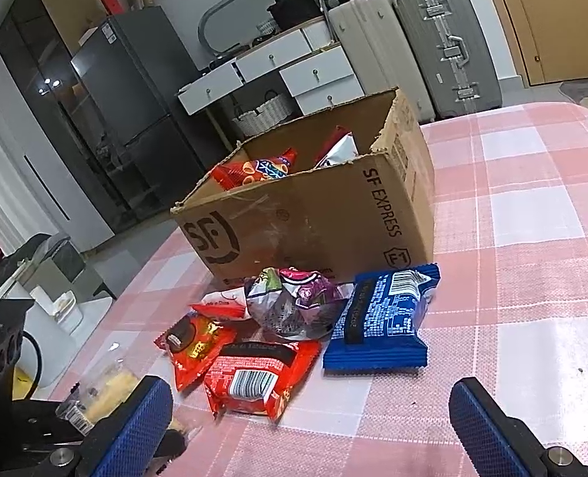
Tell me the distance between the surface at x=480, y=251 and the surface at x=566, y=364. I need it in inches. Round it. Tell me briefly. About 5 inches.
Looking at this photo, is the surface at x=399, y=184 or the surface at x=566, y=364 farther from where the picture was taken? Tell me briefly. I think the surface at x=399, y=184.
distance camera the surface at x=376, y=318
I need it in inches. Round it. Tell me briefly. Close to 8 inches.
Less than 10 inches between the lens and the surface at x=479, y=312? Yes
